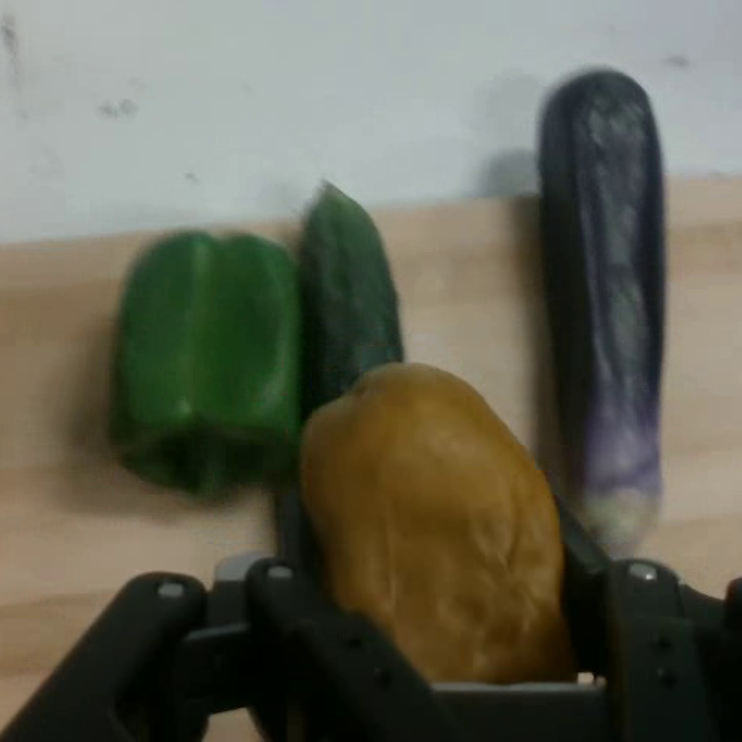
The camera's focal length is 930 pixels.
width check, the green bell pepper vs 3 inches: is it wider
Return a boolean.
False

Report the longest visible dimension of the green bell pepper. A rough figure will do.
4 inches

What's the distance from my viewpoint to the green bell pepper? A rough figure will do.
12 inches

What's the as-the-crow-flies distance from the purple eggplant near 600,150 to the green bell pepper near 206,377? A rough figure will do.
7 inches

